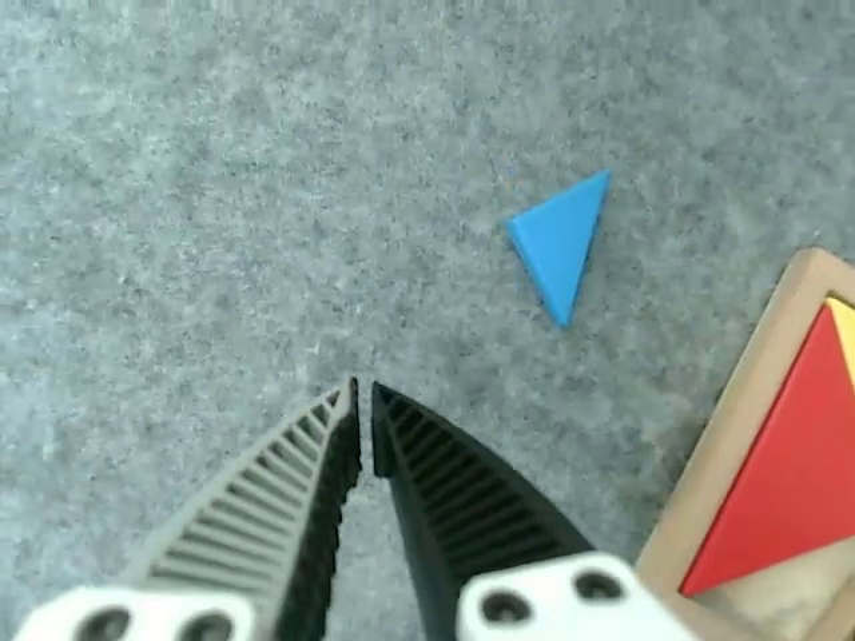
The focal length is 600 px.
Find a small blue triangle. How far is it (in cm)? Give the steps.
Location: (560, 241)
Opposite edges: (505, 225), (589, 249)
Span in pixels = sqrt((589 - 505)^2 + (249 - 225)^2) = 87 px
Physical span ≈ 2.6 cm
Depth = focal length * physical span / span in pixels = 600 * 2.6 / 87 = 17.9 cm
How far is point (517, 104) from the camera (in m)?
0.185
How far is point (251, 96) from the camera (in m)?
0.180
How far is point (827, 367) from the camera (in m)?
0.178
